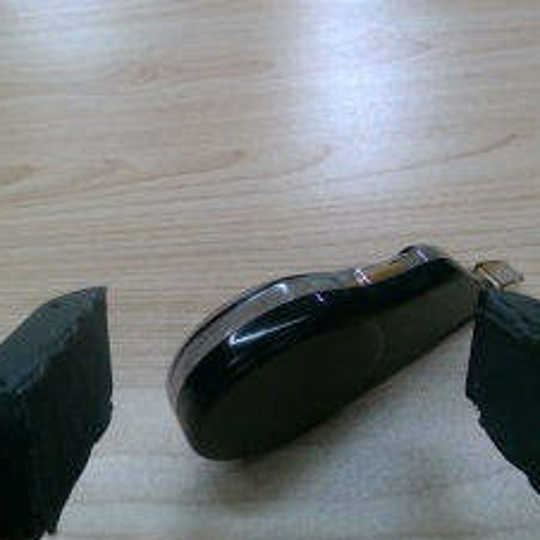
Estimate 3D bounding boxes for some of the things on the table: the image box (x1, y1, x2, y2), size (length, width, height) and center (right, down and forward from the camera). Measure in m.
black correction tape dispenser: [167, 246, 521, 459], [0.102, 0.020, 0.042], [0.025, 0.012, 0.127] m

